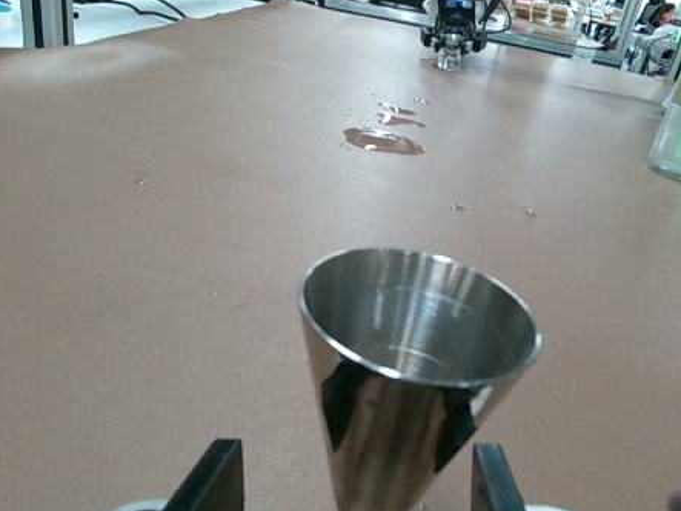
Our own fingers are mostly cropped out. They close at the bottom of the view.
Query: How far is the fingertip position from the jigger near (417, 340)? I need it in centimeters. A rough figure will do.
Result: 6 cm
